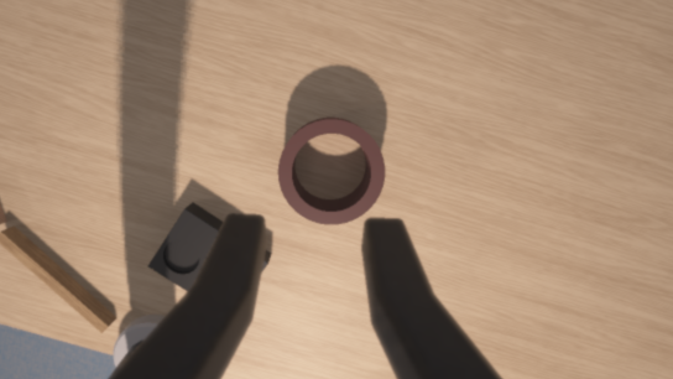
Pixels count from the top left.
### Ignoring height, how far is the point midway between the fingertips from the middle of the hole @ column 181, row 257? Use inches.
7.8

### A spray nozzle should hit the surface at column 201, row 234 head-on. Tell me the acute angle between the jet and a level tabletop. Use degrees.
90

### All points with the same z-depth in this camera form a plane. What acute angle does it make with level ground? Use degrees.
13

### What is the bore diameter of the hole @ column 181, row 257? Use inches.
1.6

